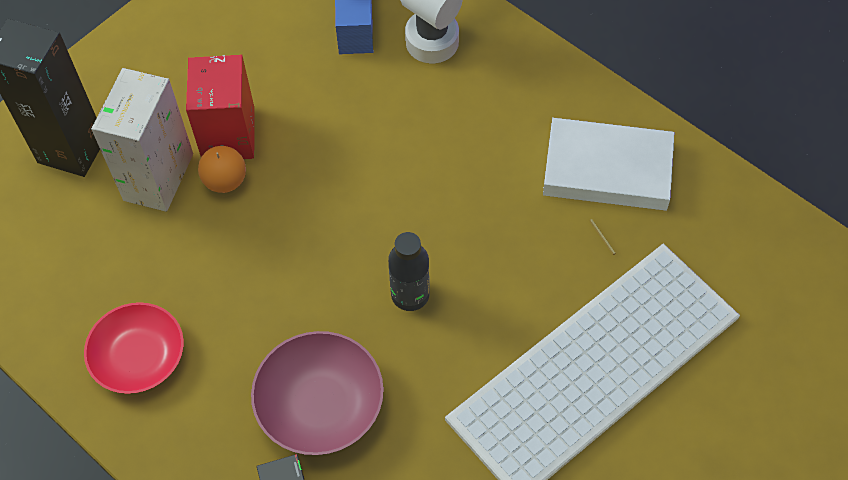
depth at pixel (652, 303) - 4.8 feet
further back: pixel (549, 13) or the box at (46, 97) - pixel (549, 13)
pixel (176, 66) camera distance - 5.5 feet
